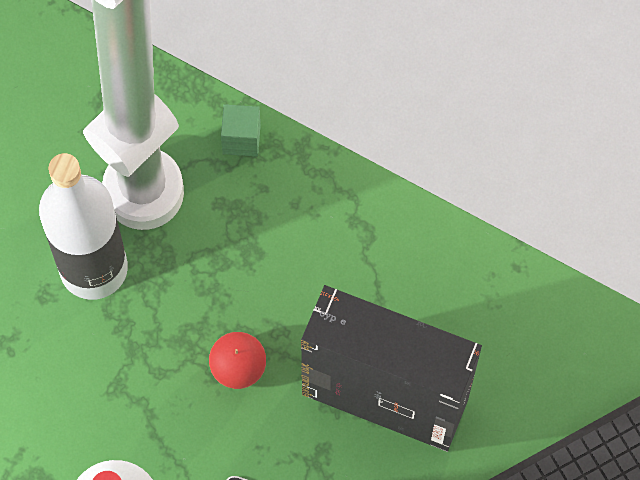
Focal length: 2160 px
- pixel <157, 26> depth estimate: 352cm.
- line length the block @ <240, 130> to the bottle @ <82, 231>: 27cm.
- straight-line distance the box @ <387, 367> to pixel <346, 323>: 6cm.
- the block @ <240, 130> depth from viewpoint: 239cm.
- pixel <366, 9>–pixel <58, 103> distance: 116cm.
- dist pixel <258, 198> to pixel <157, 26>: 116cm.
